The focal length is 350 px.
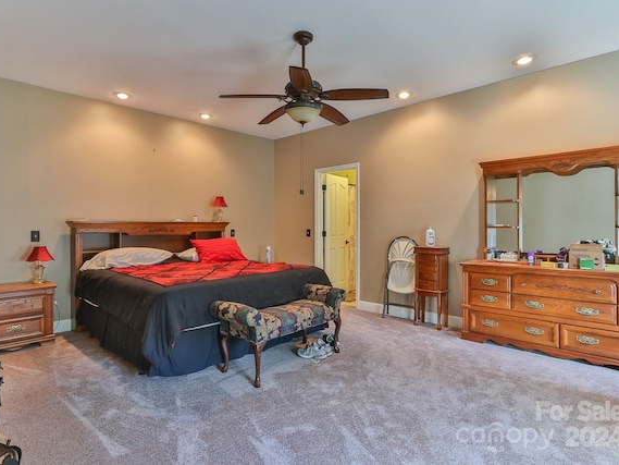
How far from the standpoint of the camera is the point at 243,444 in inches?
73.2

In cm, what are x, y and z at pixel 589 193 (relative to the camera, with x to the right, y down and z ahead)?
(269, -38, 342)

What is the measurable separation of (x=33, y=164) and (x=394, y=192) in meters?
4.28

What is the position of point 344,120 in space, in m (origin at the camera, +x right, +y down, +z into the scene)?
(0.34, -1.10, 3.42)

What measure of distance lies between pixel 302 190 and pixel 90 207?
3023mm

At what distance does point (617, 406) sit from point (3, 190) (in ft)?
18.2

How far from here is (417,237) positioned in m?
4.50

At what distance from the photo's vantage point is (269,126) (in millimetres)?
5399

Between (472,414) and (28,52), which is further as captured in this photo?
(28,52)

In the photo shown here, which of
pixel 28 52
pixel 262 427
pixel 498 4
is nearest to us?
pixel 262 427

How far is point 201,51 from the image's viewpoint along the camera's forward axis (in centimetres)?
305

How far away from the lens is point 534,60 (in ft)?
10.9

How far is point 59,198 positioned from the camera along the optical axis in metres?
3.91

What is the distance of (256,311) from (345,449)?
1.11 metres

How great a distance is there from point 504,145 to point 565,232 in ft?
3.53

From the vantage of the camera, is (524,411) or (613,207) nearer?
(524,411)

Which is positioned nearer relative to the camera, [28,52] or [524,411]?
[524,411]

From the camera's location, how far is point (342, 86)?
3.87 m

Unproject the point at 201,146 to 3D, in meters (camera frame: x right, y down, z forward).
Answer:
(-1.63, -1.30, 5.22)

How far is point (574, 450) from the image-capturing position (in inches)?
73.1

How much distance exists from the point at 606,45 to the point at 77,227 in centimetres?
548

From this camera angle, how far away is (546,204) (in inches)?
143

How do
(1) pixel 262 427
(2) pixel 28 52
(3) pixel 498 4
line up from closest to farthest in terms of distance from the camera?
(1) pixel 262 427
(3) pixel 498 4
(2) pixel 28 52
